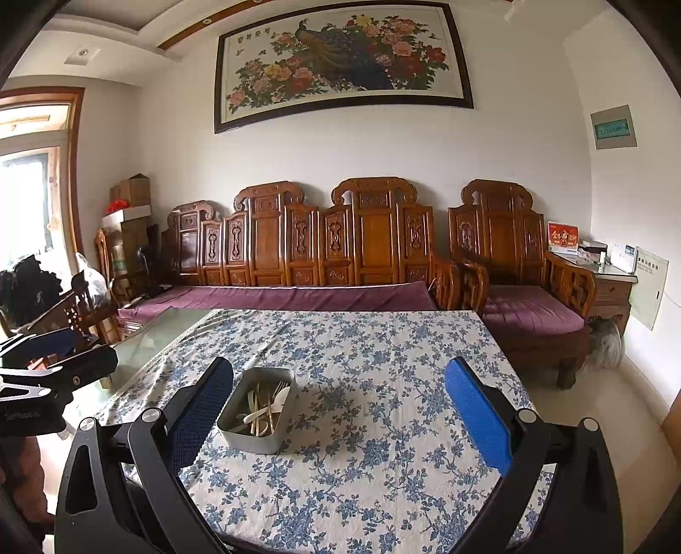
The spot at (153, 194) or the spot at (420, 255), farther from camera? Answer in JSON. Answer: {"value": "spot at (153, 194)"}
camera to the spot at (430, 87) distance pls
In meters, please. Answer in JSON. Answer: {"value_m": 1.23}
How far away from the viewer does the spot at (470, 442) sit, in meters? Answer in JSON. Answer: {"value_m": 0.38}
